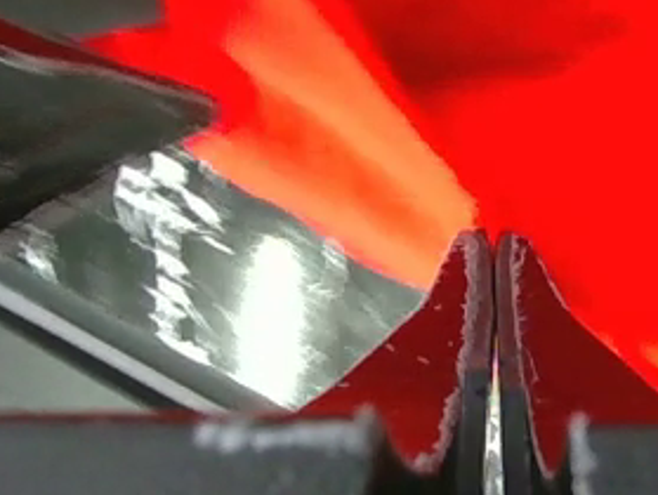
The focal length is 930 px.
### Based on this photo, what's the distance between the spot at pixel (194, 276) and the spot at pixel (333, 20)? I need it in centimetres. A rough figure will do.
About 18 cm apart.

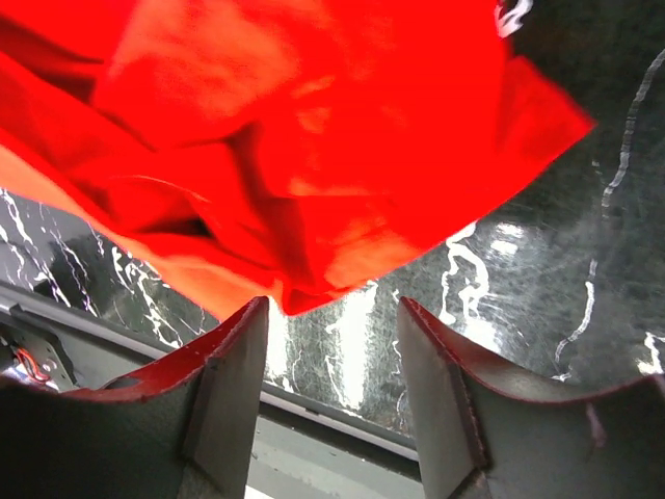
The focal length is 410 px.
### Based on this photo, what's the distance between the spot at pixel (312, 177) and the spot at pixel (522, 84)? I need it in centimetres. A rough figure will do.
About 8 cm apart.

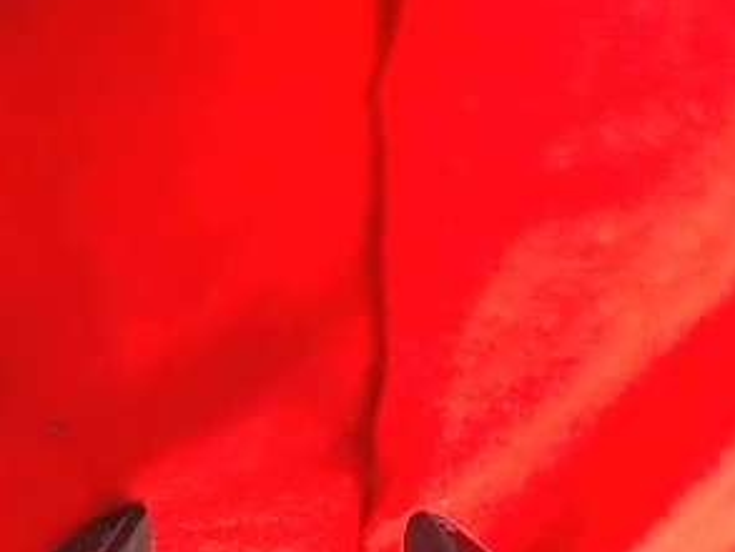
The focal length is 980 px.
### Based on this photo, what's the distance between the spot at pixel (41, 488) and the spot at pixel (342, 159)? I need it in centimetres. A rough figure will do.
About 7 cm apart.

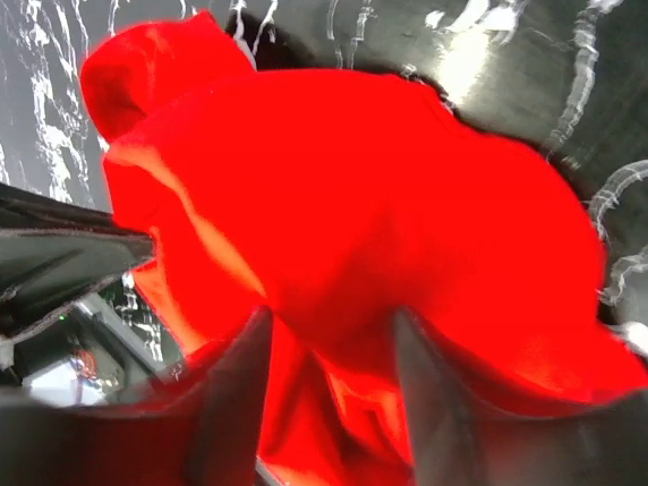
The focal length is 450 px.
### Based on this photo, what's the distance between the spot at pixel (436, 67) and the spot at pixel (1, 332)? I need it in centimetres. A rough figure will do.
About 22 cm apart.

